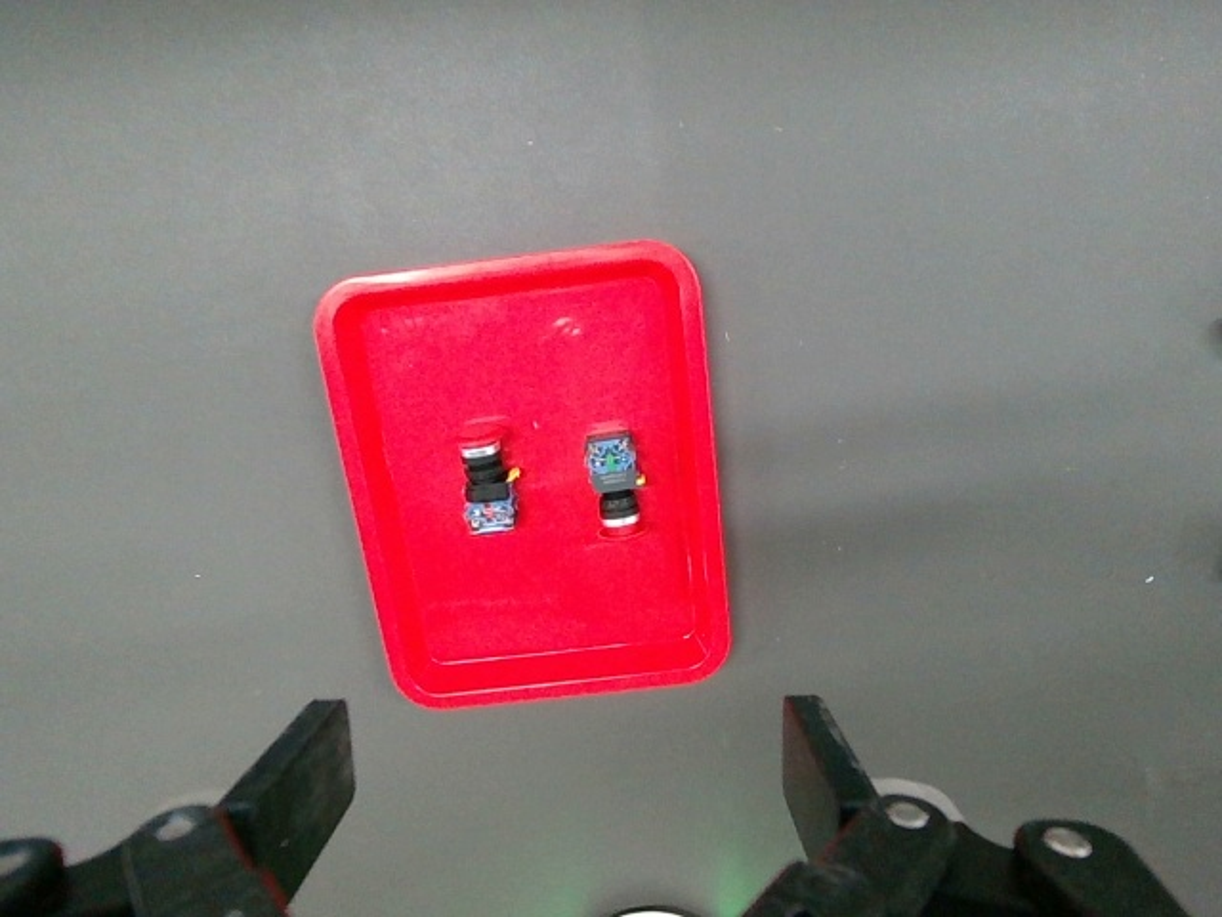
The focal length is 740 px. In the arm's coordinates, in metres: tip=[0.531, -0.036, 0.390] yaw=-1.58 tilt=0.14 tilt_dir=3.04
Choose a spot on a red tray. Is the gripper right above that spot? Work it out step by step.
Red tray: pixel (403, 537)
Going straight down, the gripper lands at: (608, 432)
Offset right in the picture ≈ -0.160 m
Offset up in the picture ≈ -0.080 m
Picture right, in the arm's axes = (cos(yaw), sin(yaw)) = (cos(-1.58), sin(-1.58)) = (-0.009, -1.000)
Picture up, in the arm's axes = (-sin(yaw), cos(yaw)) = (1.000, -0.009)
Move = offset right × picture right + offset up × picture up = -0.160 × (-0.009, -1.000) + (-0.080) × (1.000, -0.009) = (-0.079, 0.161) m
Goal = tip + move = (0.531, -0.036) + (-0.079, 0.161) = (0.452, 0.125) m
Length of the move = √((-0.079)² + 0.161²) = 0.179 m
Lined up (within 0.02 m)? 0.179 ≥ 0.02, so no
